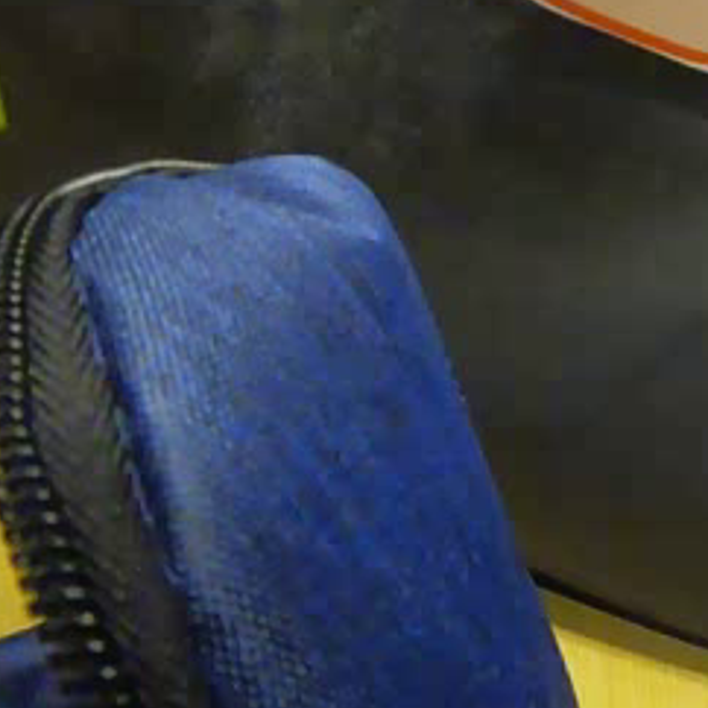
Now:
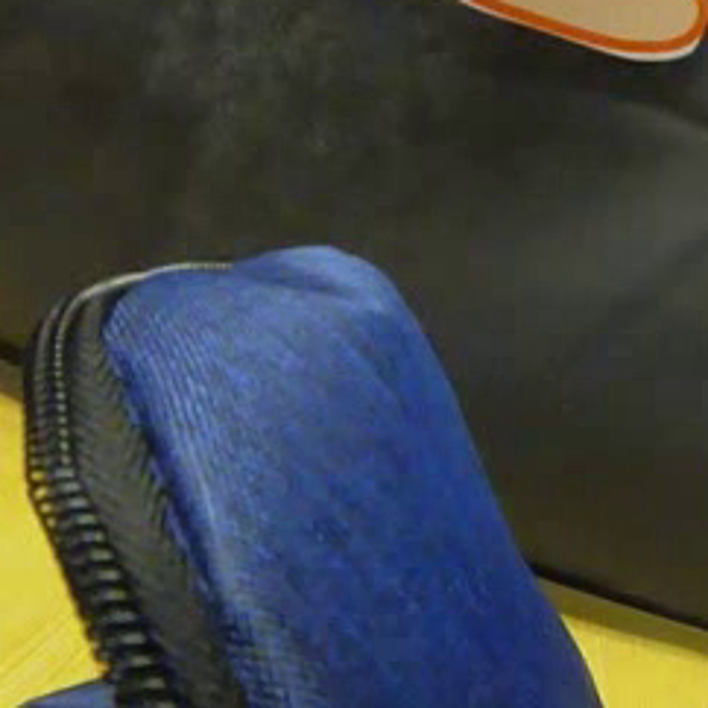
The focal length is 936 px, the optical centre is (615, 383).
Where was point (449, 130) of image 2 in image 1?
[515, 137]
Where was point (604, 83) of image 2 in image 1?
[680, 96]
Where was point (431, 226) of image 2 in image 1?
[489, 236]
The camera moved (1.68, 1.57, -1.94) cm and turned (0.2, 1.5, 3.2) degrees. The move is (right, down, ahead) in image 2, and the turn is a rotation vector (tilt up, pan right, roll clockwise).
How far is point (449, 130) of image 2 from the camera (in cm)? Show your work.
Same point in image 1: (515, 137)
Lens distortion: too large to triangulate
Estimated depth ≈ 43.6 cm
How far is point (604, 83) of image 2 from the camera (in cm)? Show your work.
Same point in image 1: (680, 96)
Lens distortion: too large to triangulate
Estimated depth ≈ 43.3 cm
